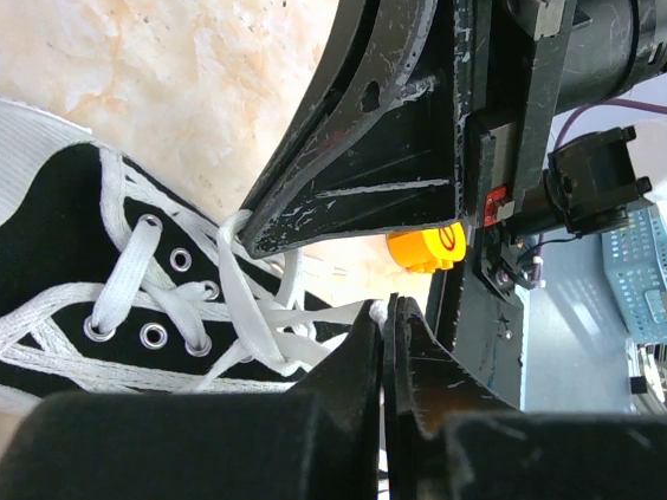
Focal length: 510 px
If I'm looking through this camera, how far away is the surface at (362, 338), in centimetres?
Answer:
about 10.8 centimetres
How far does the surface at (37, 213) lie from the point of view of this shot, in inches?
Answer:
about 6.5 inches
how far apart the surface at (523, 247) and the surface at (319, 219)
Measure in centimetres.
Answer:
about 41.2 centimetres
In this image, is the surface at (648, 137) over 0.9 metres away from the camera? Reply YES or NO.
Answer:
NO
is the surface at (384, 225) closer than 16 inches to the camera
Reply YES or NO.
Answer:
YES
